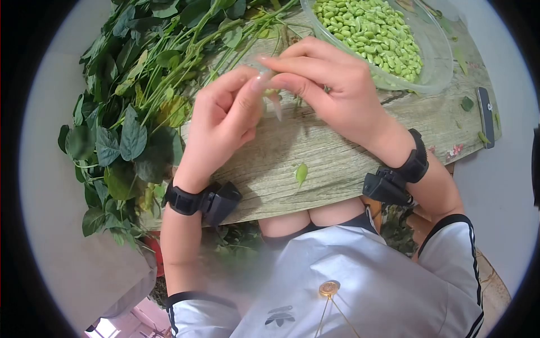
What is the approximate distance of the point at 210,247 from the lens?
84.6 centimetres

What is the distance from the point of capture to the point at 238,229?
0.91m

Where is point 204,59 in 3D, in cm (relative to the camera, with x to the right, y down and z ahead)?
(-12.6, -17.6, 22.0)

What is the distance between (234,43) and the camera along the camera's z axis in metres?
0.20

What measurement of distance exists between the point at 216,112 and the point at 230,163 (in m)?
0.11

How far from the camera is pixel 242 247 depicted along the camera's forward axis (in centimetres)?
89.8

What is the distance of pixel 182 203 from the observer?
0.585 ft

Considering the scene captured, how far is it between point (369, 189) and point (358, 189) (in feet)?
0.07

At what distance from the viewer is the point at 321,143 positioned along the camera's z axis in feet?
0.74

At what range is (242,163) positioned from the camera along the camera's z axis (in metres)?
0.24

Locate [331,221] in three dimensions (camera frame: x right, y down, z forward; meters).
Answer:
(0.128, 0.138, 0.419)

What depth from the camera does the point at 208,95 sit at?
0.13m

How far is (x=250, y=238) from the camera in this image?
913 mm

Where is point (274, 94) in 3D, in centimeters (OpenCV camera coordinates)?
(-0.7, -7.1, 15.7)

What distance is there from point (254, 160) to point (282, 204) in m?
0.07

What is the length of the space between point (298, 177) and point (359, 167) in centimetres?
8.7

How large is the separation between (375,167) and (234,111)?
0.645ft
